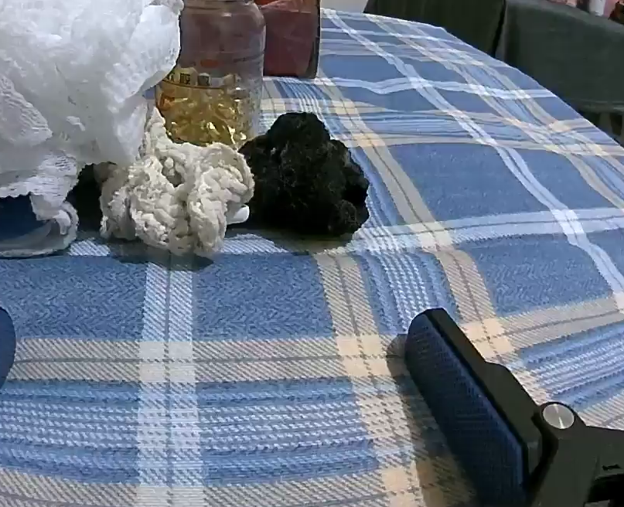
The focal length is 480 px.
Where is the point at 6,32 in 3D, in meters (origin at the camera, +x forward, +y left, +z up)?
(0.085, 0.070, 0.050)

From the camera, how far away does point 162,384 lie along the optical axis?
0.10m

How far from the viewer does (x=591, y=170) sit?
215mm

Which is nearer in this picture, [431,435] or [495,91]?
[431,435]

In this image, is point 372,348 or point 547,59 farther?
point 547,59

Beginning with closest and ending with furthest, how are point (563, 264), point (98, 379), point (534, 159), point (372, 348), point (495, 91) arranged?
1. point (98, 379)
2. point (372, 348)
3. point (563, 264)
4. point (534, 159)
5. point (495, 91)

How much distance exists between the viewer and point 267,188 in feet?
0.45

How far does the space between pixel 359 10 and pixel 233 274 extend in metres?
1.39

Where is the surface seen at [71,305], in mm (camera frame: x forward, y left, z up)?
(109, 60, -15)

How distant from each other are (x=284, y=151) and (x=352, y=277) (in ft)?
0.14

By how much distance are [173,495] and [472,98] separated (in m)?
0.28

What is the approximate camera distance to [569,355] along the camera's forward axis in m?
0.12

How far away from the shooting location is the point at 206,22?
0.480ft

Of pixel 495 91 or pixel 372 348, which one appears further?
pixel 495 91

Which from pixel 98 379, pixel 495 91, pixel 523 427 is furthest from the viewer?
pixel 495 91

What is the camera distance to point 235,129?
0.579 ft

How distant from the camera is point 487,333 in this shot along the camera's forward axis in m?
0.12

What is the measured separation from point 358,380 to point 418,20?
1115 millimetres

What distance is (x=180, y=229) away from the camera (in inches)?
4.71

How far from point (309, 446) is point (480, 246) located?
0.09 metres

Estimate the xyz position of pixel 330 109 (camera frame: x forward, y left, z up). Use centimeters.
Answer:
(23.1, -1.1, 7.1)

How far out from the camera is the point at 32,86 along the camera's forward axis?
0.298 feet

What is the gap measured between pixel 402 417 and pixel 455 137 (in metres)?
0.16
